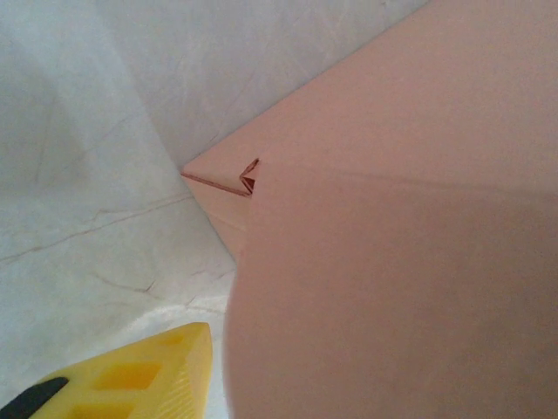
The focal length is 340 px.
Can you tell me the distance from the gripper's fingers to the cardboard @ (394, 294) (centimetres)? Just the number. 5.2
